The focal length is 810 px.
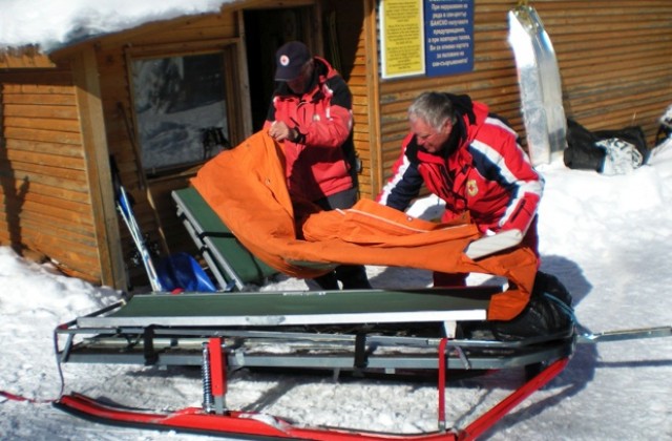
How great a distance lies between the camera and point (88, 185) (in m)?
6.14

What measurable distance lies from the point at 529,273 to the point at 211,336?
1662 mm

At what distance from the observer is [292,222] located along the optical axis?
15.7 ft

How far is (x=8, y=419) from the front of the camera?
4.33 meters

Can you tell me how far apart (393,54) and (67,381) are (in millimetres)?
4941

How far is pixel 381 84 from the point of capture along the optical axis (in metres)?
8.39

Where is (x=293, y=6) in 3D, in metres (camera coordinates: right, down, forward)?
(-0.43, -2.17, 8.24)

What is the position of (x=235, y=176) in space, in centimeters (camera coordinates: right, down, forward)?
(-64, -28, 523)

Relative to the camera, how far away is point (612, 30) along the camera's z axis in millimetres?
11742

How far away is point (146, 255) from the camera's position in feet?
20.4

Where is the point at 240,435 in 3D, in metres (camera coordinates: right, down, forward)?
(-0.46, 1.05, 3.97)

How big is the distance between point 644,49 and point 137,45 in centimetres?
871

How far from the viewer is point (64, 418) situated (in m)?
4.39

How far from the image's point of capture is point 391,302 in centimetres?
439

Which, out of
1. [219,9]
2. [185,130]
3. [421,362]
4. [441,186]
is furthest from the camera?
[185,130]

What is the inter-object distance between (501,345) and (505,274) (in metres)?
0.36

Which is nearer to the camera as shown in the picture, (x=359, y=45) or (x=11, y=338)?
(x=11, y=338)

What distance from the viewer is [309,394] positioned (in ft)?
15.3

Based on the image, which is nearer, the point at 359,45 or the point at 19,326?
the point at 19,326

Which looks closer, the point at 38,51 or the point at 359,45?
the point at 38,51

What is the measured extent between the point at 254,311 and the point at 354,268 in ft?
4.72

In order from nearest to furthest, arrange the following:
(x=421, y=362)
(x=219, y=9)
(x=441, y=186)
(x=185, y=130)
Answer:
(x=421, y=362) → (x=441, y=186) → (x=219, y=9) → (x=185, y=130)

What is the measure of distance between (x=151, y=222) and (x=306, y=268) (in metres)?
2.92
